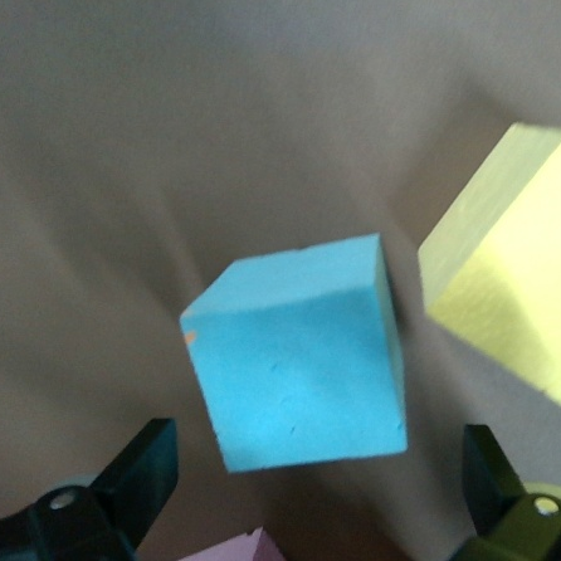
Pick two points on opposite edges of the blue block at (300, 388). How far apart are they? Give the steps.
Actual size ≈ 7.9 cm
Edge pixels: (275, 254), (315, 461)
Size in the image = √((315 − 275)² + (461 − 254)²) = 211 px
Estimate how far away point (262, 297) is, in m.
0.152
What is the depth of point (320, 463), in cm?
22.9
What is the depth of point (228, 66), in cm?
18.2
